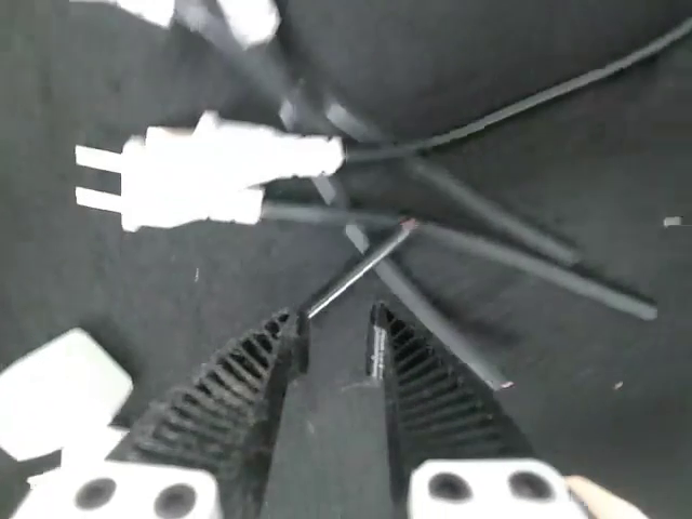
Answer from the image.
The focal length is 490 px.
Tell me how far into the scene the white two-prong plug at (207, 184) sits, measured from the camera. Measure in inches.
5.4 inches

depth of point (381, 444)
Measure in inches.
7.3 inches

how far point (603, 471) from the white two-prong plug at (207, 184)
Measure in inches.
6.9 inches

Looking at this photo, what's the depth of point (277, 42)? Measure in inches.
4.9 inches

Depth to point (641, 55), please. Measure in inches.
4.8 inches

